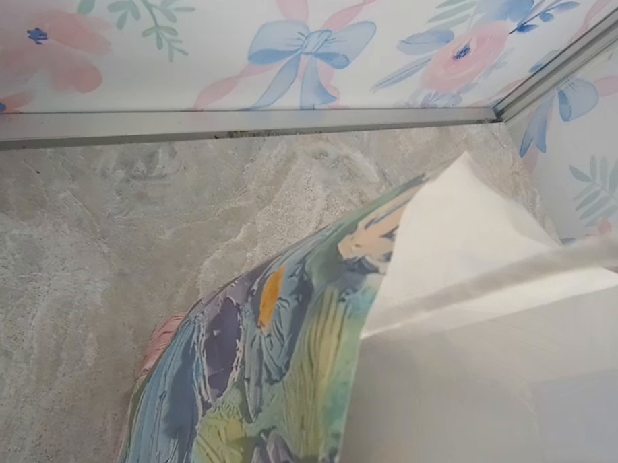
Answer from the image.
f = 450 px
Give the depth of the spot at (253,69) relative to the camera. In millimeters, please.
About 453mm from the camera.
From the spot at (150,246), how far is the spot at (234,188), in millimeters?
It comes to 100mm.
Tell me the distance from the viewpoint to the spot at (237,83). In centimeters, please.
Roughly 45.8cm.
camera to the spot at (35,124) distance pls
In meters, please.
Somewhere near 0.366m.
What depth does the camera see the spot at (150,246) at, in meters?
Looks like 0.362m.
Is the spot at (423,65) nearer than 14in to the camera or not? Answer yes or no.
no
